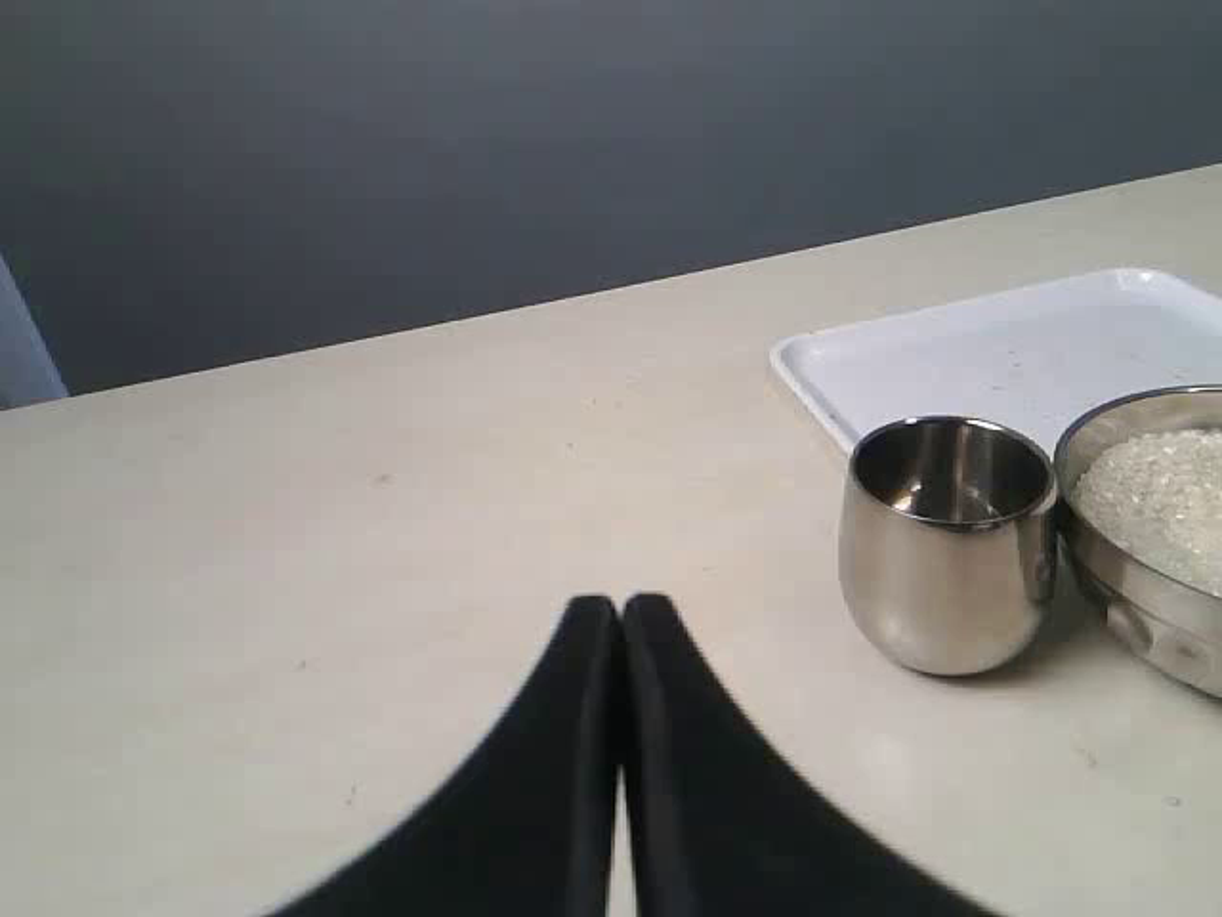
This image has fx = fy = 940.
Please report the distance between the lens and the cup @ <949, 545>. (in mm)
324 mm
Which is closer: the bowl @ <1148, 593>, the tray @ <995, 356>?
The bowl
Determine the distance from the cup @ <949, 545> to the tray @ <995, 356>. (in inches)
11.3 in
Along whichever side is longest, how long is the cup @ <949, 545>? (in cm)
10.7 cm
